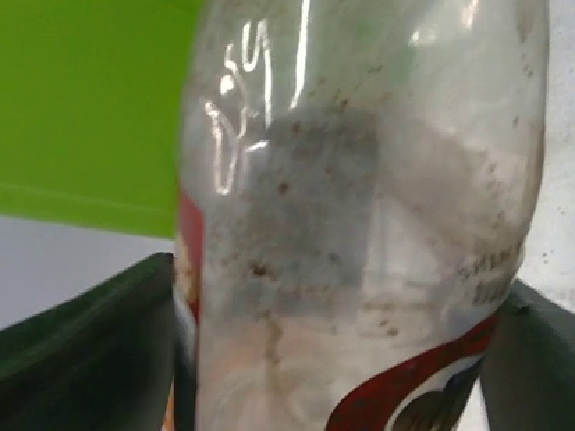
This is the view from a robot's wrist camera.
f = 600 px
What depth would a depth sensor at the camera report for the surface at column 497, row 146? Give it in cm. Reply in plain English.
It's roughly 7.3 cm from the lens.

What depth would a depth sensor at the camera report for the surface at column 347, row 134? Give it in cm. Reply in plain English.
It's roughly 7.3 cm from the lens.

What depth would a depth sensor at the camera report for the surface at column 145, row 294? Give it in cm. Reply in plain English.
It's roughly 13.0 cm from the lens.

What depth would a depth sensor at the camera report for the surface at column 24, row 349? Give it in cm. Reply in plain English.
It's roughly 9.1 cm from the lens.

